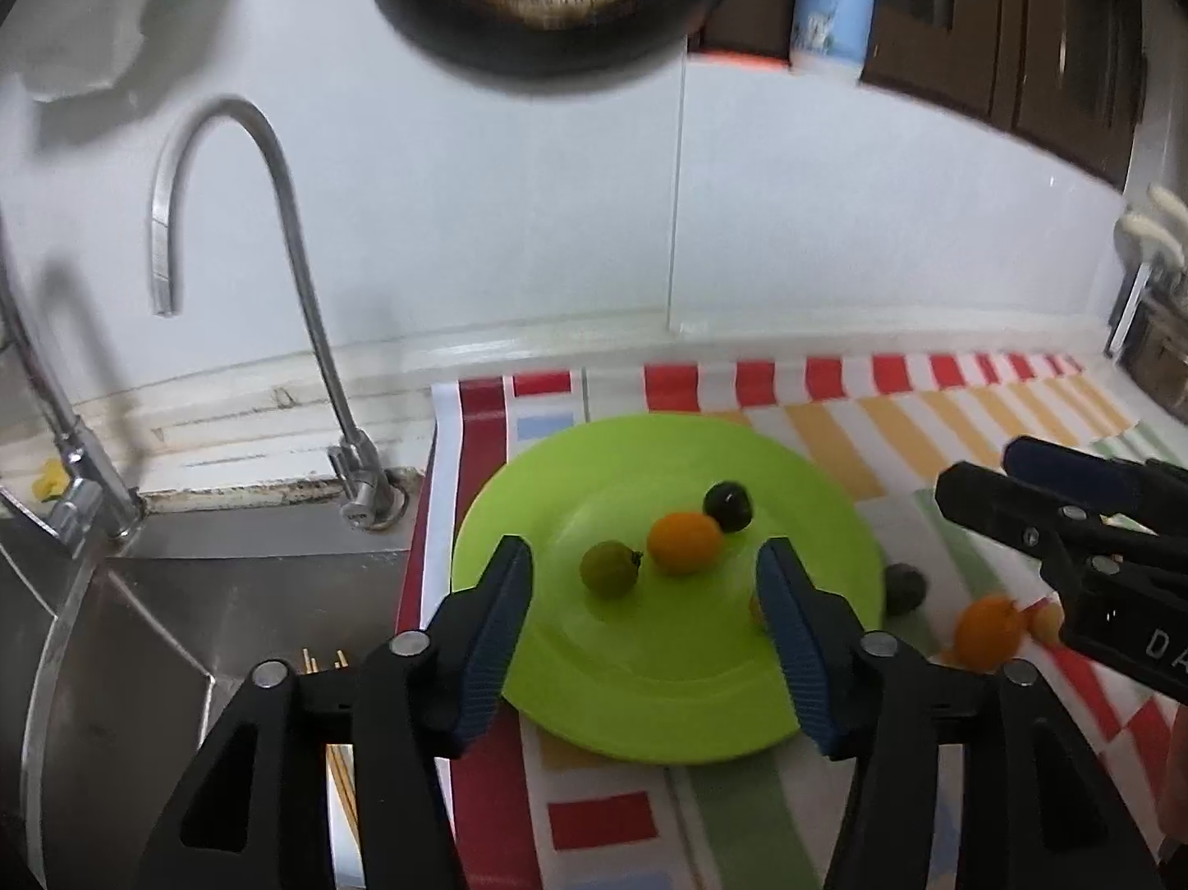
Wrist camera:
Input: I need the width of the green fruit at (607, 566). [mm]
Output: Approx. 28 mm.
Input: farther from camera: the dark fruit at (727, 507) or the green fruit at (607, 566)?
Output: The dark fruit.
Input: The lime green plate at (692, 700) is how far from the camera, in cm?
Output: Approx. 19.1 cm.
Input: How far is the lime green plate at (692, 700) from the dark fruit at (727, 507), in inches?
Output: Approx. 4.1 in.
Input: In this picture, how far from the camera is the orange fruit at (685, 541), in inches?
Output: Approx. 9.4 in.
